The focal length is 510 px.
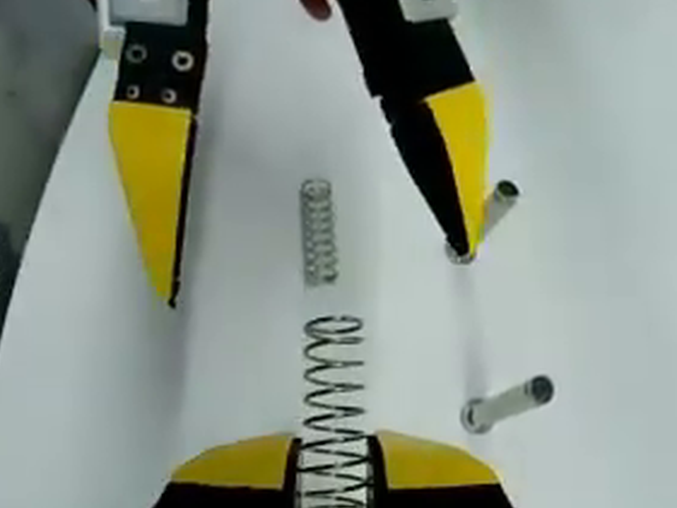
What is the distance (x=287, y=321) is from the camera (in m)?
0.23

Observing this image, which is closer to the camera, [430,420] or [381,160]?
[430,420]

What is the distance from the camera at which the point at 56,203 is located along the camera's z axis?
0.763 feet

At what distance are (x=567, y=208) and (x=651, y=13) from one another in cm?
38.9

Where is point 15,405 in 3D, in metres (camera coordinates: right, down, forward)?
(-0.139, 0.070, 0.184)

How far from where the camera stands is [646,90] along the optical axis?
0.38 m

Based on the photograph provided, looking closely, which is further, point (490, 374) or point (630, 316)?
point (630, 316)

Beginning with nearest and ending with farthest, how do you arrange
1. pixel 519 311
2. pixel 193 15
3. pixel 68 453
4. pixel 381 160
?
pixel 193 15
pixel 68 453
pixel 519 311
pixel 381 160

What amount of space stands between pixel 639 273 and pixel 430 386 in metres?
0.16

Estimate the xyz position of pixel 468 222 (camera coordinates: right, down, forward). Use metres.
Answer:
(0.038, -0.009, 0.145)

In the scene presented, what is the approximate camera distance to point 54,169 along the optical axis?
24.1 cm

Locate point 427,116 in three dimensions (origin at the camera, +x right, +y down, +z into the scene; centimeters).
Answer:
(2.5, -3.9, 13.9)

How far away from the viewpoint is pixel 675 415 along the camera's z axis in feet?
0.79

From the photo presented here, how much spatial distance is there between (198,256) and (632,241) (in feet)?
0.86

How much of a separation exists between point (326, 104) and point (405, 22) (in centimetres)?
16.7

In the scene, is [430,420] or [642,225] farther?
[642,225]

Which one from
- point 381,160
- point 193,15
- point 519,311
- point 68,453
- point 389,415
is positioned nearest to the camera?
point 193,15

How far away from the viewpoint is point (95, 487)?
0.18m

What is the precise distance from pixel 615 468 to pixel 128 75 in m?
0.27

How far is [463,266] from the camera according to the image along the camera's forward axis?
26.1 centimetres

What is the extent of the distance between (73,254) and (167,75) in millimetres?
147

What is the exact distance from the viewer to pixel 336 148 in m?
0.28

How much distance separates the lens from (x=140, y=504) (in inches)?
7.04
